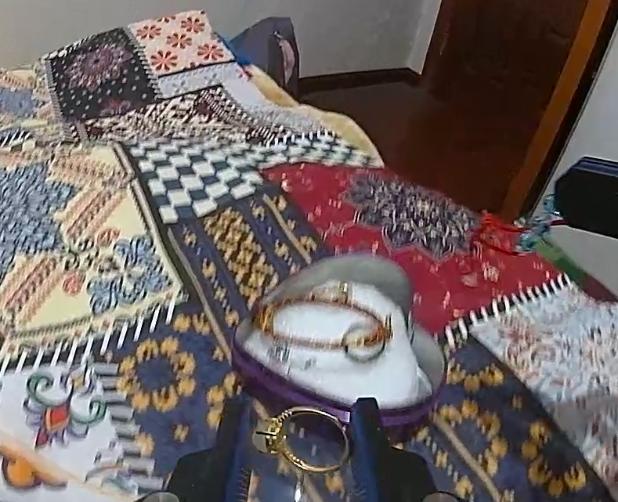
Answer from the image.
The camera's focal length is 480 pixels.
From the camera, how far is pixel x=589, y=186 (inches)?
4.7

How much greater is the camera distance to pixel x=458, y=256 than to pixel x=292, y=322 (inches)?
3.0

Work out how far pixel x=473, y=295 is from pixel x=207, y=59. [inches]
22.1

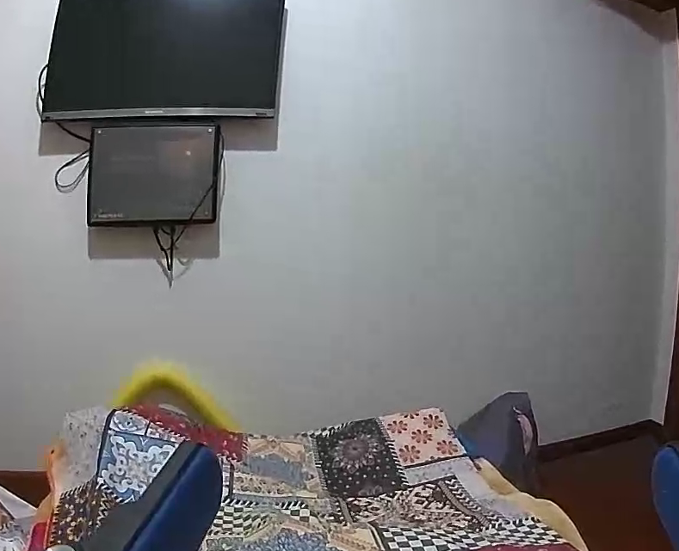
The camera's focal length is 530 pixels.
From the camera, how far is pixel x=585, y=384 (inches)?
77.4

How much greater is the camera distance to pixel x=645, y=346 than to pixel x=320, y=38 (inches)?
18.2

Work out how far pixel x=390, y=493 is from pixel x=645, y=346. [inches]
68.4

